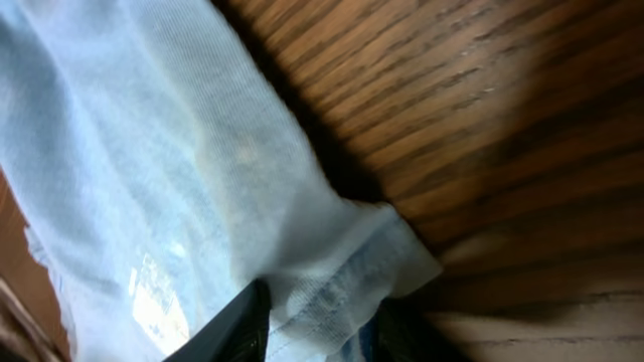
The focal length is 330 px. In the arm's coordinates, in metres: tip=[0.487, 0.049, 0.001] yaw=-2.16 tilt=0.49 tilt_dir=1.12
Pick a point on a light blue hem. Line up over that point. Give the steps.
Light blue hem: at (332, 291)
Where the gripper would land: (318, 299)
Error right in the picture ≈ 0.004 m
Error up in the picture ≈ 0.006 m
Picture right, in the arm's axes = (cos(yaw), sin(yaw)) = (cos(-2.16), sin(-2.16)) = (-0.556, -0.831)
Picture up, in the arm's axes = (-sin(yaw), cos(yaw)) = (0.831, -0.556)
Move = error right × picture right + error up × picture up = 0.004 × (-0.556, -0.831) + 0.006 × (0.831, -0.556) = (0.003, -0.007) m
Target = tip + move = (0.487, 0.049) + (0.003, -0.007) = (0.490, 0.042) m
Length of the move = √(0.003² + (-0.007)²) = 0.008 m
Lined up already (within 0.02 m)? 0.008 < 0.02, so yes
